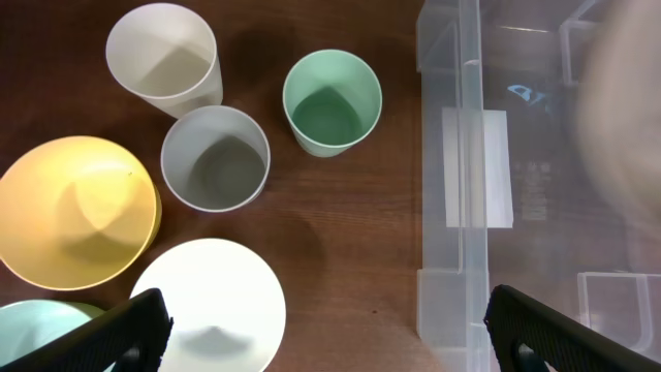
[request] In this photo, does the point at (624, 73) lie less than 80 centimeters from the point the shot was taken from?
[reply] Yes
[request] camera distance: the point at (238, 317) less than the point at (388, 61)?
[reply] Yes
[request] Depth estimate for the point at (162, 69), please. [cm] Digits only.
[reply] 30.5
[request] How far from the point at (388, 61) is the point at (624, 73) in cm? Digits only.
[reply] 28.2
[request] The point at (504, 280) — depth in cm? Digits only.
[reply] 33.5
